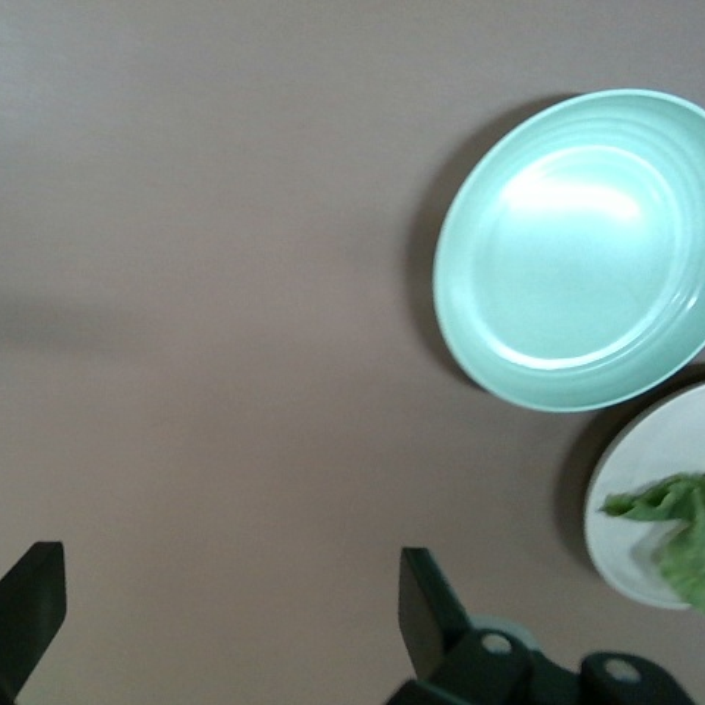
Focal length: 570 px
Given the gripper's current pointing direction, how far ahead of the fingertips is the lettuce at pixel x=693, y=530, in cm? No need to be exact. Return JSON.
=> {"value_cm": 25}
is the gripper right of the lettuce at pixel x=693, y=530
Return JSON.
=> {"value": false}
